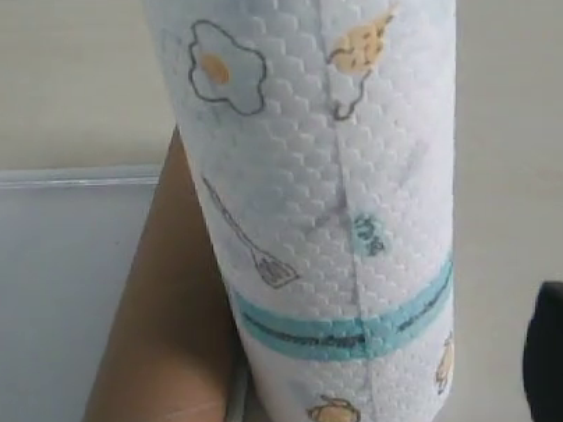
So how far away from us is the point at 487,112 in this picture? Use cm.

Maybe 40.0 cm.

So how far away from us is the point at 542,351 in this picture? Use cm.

Maybe 12.0 cm.

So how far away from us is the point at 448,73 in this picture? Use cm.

Maybe 18.0 cm.

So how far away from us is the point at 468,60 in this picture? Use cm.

Maybe 43.9 cm.

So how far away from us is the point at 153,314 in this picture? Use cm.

Maybe 26.6 cm.

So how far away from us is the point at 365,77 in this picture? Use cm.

Maybe 15.8 cm.

